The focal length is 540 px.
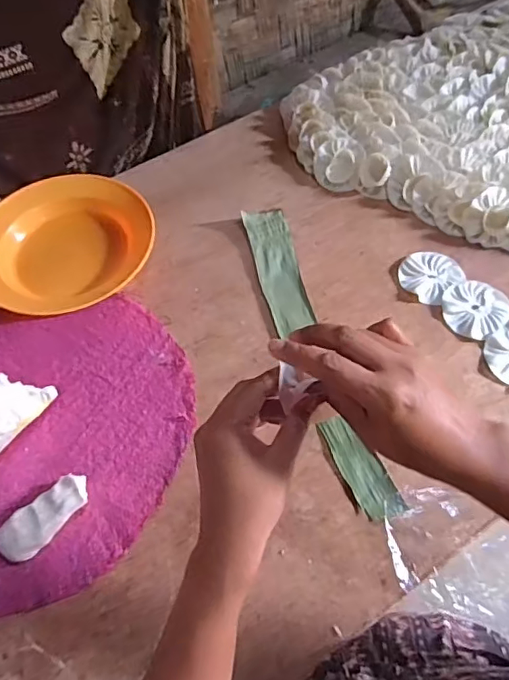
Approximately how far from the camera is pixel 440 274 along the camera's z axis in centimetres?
66.1

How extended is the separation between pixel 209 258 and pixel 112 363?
18.1cm

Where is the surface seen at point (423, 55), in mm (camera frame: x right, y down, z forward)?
(263, -439, 823)

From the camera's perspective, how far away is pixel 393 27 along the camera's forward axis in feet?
3.379

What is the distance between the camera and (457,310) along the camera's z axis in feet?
2.096

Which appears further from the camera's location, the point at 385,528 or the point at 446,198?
the point at 446,198

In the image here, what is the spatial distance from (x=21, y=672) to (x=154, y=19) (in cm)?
70.8

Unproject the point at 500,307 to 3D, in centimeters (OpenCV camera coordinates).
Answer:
(29.8, -3.9, 63.3)

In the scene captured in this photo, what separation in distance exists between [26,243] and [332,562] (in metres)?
0.523

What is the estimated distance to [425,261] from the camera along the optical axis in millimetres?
672

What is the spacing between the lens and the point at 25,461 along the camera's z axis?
22.67 inches

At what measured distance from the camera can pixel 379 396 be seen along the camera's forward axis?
13.10 inches

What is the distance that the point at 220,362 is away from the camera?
619mm

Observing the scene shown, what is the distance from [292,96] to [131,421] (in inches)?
20.79

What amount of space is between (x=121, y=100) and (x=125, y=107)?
0.034ft

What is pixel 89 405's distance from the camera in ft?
1.988

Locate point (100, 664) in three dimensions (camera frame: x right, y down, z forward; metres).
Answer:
(-0.132, 0.283, 0.478)

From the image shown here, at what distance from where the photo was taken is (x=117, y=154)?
78.5 centimetres

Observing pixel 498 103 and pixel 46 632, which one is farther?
pixel 498 103

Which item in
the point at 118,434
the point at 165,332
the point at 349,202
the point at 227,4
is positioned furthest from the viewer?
the point at 227,4

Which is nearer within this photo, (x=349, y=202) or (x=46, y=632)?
(x=46, y=632)

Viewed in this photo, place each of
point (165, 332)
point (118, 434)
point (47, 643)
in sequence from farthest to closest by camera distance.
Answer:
point (165, 332)
point (118, 434)
point (47, 643)

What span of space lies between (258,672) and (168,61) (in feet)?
2.317
